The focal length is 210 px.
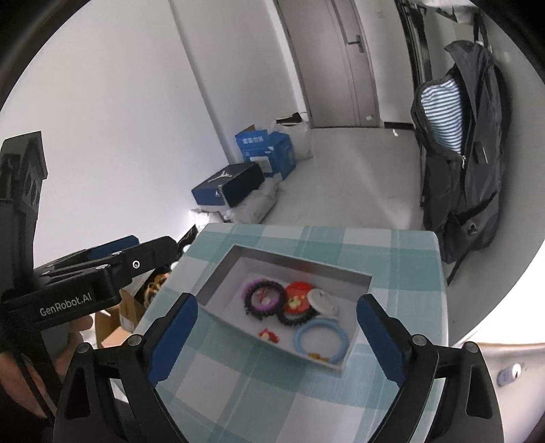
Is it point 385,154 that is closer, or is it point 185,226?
point 185,226

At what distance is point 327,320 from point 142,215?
39.10 inches

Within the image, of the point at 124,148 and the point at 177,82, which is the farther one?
the point at 177,82

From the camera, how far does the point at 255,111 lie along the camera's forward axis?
1486mm

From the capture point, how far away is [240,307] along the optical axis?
27.2cm

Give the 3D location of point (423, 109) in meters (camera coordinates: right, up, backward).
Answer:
(0.222, 0.194, -0.218)

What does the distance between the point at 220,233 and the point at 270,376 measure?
286mm

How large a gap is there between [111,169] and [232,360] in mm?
954

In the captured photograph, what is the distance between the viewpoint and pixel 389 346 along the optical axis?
0.066 meters

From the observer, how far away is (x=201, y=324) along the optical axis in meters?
0.266

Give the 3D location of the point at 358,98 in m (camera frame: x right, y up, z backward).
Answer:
(0.865, 1.482, -1.789)

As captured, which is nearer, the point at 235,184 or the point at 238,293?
the point at 238,293

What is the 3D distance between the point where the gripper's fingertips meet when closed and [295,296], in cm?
11.7

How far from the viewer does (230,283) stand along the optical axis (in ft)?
0.913

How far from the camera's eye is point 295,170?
1481 millimetres

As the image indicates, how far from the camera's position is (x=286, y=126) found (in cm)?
137.7

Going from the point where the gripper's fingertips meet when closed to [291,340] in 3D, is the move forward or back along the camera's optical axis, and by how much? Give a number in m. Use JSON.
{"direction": "forward", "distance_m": 0.090}

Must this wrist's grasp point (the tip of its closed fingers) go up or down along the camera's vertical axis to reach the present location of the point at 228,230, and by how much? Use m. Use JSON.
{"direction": "up", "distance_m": 0.049}

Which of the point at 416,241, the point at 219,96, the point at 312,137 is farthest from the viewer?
the point at 312,137

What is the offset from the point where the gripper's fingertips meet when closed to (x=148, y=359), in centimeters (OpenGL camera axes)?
(-4.8, -0.8, 7.3)

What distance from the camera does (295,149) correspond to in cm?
148.2

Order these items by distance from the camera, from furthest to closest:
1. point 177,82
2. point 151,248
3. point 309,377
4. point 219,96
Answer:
point 219,96 > point 177,82 > point 309,377 > point 151,248

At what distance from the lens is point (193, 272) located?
348 mm

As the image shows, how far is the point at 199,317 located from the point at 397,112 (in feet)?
7.957

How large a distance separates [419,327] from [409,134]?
2.151 m

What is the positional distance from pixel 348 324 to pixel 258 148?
1296 millimetres

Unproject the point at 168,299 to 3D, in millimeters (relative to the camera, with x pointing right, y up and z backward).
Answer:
(-187, -108, -313)
